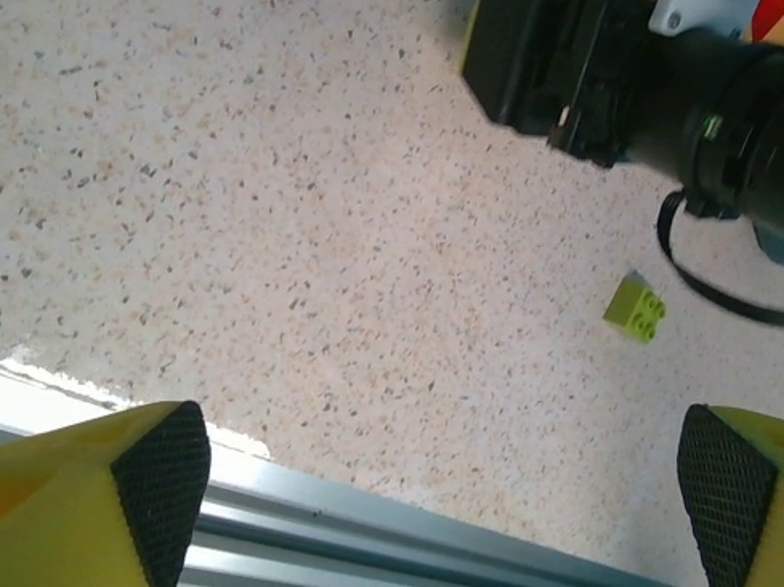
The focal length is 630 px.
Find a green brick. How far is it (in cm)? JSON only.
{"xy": [635, 305], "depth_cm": 40.8}
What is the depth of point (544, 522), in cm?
42.3
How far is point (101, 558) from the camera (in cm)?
6.6
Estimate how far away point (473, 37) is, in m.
0.271
